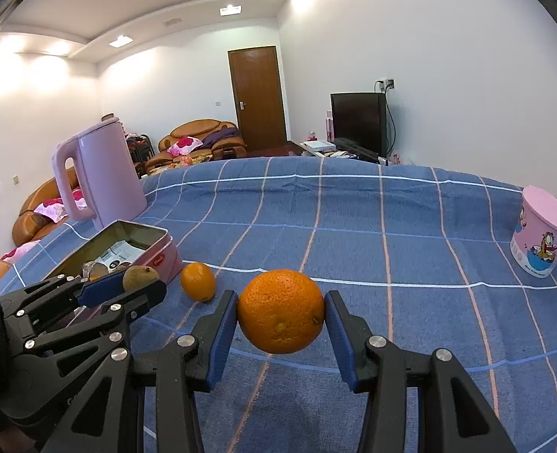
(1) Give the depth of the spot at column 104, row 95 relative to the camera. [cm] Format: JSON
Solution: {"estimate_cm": 296.5}
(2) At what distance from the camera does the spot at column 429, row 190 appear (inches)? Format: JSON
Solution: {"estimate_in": 10.7}
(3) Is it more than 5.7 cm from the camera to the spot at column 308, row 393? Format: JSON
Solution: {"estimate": true}
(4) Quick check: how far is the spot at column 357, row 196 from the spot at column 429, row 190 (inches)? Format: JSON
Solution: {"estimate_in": 4.3}
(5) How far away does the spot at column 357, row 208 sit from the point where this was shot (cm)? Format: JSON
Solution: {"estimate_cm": 30.5}
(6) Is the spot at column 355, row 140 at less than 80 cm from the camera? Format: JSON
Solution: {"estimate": false}
